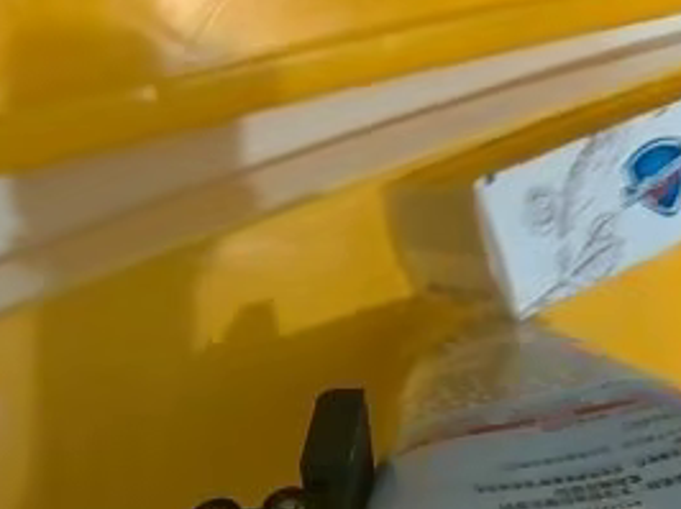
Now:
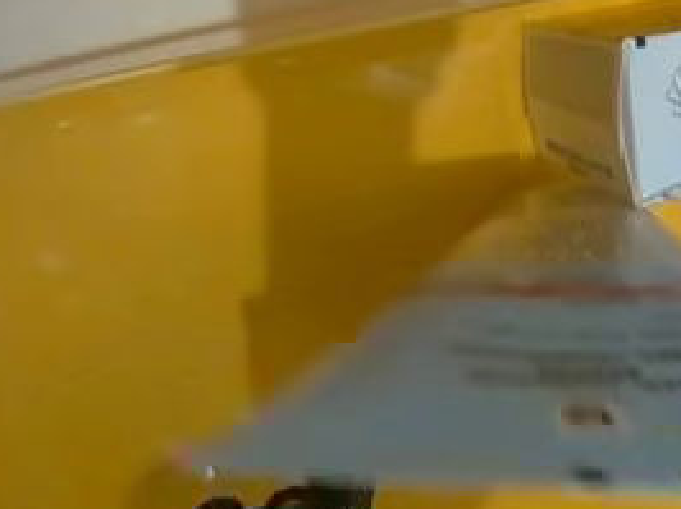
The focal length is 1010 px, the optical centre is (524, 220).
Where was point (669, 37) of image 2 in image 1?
[513, 170]
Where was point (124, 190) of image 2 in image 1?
[36, 394]
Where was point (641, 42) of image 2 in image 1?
[490, 179]
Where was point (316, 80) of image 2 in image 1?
[206, 260]
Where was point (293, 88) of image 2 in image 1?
[185, 270]
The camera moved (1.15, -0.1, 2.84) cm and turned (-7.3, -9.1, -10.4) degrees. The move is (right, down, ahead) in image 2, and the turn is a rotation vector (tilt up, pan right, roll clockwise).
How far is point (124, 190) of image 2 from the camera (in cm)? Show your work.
Same point in image 1: (36, 394)
Lens distortion: small
Corrected for the turn = (36, 394) rotated by (7.3, 9.1, 10.4) degrees = (214, 187)
Shift in x = 214 − 124 = 90 px
Pixels from centre = 214 − 524 = -310 px
Depth = (focal length × move right − pixels from centre × move ahead) ÷ shift = (1010 × 1.15 − (-310) × 2.84) ÷ 90 = (1161.5 − (-880.4)) ÷ 90 = 2041.9 ÷ 90 = 22.7 cm
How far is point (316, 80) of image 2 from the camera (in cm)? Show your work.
Same point in image 1: (206, 260)
Lens distortion: small
Corrected for the turn = (206, 260) rotated by (7.3, 9.1, 10.4) degrees = (383, 90)
Shift in x = 383 − 316 = 67 px
Pixels from centre = 383 − 524 = -141 px
Depth = (focal length × move right − pixels from centre × move ahead) ÷ shift = (1010 × 1.15 − (-141) × 2.84) ÷ 67 = (1161.5 − (-400.44)) ÷ 67 = 1561.94 ÷ 67 = 23.3 cm
